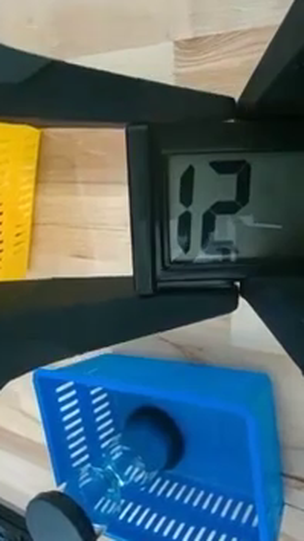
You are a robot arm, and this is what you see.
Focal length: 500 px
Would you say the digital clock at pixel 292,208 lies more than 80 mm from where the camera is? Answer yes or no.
yes
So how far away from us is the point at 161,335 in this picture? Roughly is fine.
328 mm
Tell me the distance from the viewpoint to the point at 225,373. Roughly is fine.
296 mm
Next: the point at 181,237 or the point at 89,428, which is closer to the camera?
the point at 181,237
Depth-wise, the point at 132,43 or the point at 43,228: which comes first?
the point at 132,43
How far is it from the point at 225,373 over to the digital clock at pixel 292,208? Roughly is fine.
214 mm
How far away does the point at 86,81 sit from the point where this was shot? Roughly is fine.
93 mm
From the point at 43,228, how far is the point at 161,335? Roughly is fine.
118 mm
